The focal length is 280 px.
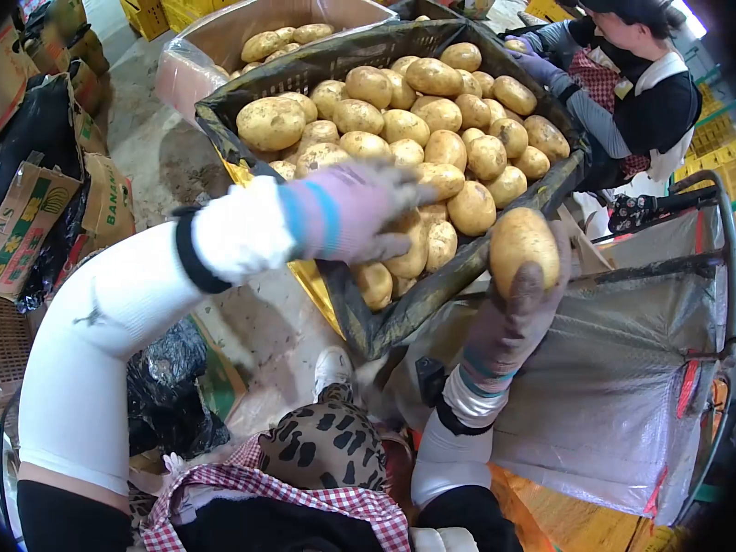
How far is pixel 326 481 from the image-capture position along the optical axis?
0.208 meters

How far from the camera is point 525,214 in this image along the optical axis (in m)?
0.201

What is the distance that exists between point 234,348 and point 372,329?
534 mm

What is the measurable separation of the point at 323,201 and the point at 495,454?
1.269ft

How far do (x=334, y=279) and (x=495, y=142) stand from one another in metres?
0.323

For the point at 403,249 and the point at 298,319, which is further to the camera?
the point at 298,319

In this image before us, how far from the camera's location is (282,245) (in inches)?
7.15

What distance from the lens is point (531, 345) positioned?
0.679ft

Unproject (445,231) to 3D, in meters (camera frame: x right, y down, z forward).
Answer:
(0.101, -0.058, 0.357)

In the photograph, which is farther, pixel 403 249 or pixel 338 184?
pixel 403 249

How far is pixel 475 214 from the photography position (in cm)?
37.6

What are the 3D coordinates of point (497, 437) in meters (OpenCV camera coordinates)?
(0.176, 0.216, 0.308)

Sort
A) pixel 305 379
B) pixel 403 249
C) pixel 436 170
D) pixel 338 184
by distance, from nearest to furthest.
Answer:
pixel 338 184 → pixel 403 249 → pixel 436 170 → pixel 305 379

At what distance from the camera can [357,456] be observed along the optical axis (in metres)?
0.239

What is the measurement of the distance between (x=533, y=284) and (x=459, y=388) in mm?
149

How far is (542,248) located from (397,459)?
67.9 cm

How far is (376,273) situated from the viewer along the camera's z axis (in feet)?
1.061

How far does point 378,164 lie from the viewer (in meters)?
0.263

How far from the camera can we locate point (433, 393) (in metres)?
0.313

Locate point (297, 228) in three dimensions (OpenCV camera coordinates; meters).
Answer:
(-0.048, -0.032, 0.185)

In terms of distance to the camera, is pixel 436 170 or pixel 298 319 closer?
pixel 436 170

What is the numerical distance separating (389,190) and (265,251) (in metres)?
0.118

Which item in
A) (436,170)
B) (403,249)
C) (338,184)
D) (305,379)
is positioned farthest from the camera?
(305,379)
